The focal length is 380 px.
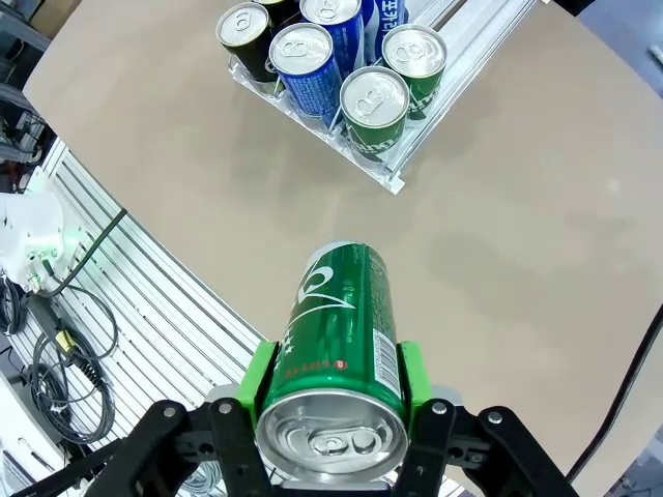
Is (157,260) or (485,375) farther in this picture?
(157,260)

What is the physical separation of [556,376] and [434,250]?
0.219 m

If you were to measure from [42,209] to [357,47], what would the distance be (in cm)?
62.8

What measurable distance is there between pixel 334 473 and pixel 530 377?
0.365m

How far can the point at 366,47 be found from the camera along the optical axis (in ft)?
1.135

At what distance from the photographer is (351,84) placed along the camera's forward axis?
0.853ft

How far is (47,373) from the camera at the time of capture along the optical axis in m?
0.595

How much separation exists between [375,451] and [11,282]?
87.0 centimetres

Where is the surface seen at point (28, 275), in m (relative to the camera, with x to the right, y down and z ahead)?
(-0.585, 0.034, 0.555)

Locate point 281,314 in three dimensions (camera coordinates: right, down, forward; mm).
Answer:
(-55, 63, 417)

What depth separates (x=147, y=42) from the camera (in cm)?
44.0

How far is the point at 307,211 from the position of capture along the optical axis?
1.348 feet

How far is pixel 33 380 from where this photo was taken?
1.914ft

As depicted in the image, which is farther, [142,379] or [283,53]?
[142,379]

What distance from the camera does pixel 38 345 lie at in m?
0.600

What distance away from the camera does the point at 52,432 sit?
2.047 ft

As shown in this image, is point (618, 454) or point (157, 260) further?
point (157, 260)

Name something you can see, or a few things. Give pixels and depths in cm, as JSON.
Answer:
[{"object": "dispenser", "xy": [390, 176], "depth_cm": 38.5}]
